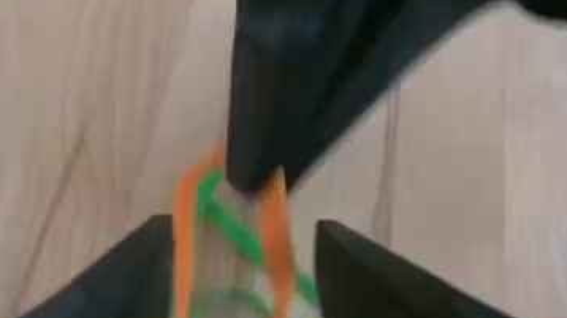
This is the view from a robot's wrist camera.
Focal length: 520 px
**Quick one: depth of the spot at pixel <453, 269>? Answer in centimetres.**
20 centimetres from the camera.

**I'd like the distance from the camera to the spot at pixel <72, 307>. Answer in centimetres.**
I'd estimate 6 centimetres.

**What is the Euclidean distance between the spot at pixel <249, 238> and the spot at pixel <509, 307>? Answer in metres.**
Somewhere around 0.10 metres.

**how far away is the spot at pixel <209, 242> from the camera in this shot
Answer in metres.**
Roughly 0.18 metres from the viewpoint.

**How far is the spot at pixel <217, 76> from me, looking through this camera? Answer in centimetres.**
It's 20 centimetres away.

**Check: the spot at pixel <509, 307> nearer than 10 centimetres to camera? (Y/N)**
N

